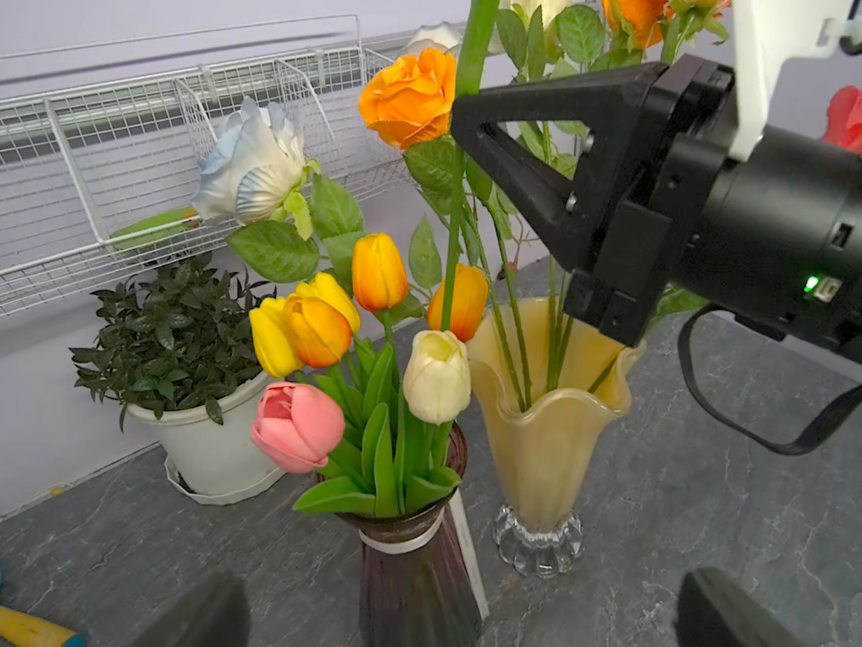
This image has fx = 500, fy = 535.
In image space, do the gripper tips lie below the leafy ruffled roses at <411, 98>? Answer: Yes
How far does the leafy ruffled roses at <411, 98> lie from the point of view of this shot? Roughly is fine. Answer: Roughly 346 mm
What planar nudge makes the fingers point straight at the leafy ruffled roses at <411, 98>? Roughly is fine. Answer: Left: 27 mm, up: 53 mm
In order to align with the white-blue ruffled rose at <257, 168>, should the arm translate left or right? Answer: Left
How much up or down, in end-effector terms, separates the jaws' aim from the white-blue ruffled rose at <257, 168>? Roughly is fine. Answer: Up: 23 mm
